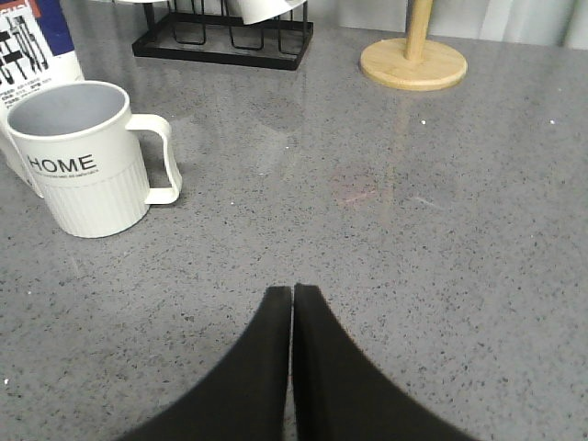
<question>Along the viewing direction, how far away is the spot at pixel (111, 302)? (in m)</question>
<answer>0.317 meters.</answer>
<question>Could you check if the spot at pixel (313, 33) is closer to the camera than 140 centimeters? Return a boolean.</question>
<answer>True</answer>
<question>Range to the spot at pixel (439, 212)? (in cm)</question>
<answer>38.5 centimeters.</answer>
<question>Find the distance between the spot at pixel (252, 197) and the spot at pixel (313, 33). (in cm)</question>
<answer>37.2 centimeters.</answer>
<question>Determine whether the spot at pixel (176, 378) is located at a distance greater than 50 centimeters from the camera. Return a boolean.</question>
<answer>False</answer>
